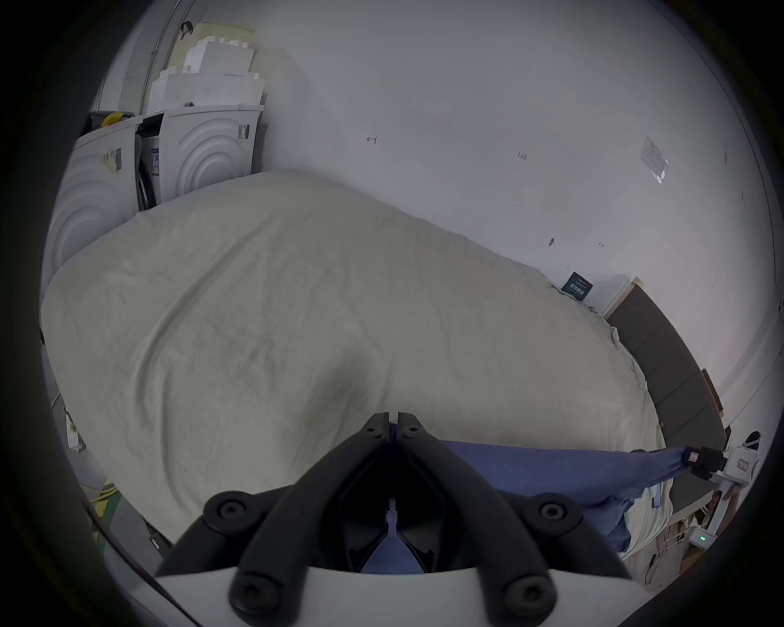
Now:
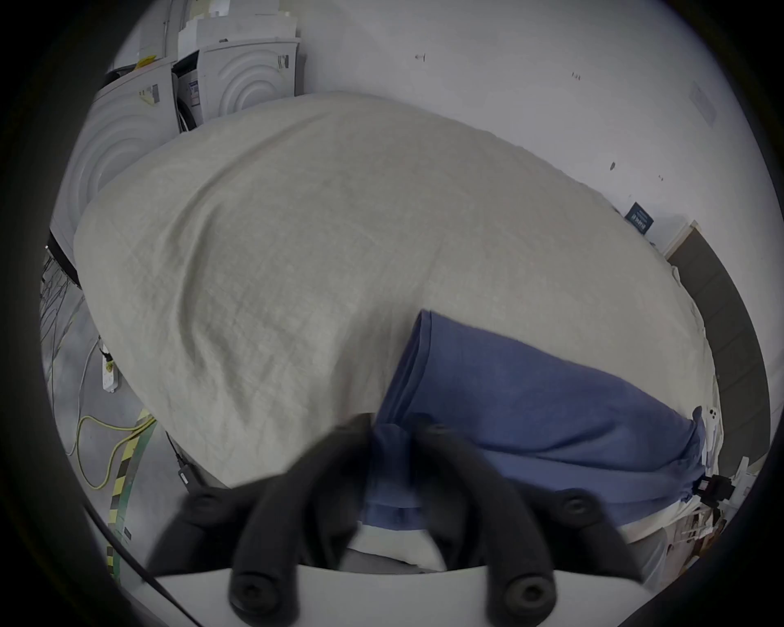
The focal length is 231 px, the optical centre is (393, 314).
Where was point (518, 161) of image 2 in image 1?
[451, 264]
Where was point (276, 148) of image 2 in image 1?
[213, 283]
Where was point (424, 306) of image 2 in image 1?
hidden
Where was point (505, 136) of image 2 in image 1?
[446, 221]
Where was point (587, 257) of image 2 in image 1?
[500, 383]
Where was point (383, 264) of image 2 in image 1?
[299, 450]
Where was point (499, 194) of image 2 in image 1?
[415, 336]
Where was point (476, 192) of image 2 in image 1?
[391, 341]
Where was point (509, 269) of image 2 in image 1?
hidden
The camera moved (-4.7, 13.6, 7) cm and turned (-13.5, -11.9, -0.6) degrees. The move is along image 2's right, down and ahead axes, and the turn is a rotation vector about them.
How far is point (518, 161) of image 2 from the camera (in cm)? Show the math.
Match in image 1: (451, 264)
Lens distortion: too large to triangulate
Depth ≈ 49.0 cm
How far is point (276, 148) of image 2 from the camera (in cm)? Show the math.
Match in image 1: (213, 283)
Lens distortion: too large to triangulate
Depth ≈ 28.4 cm
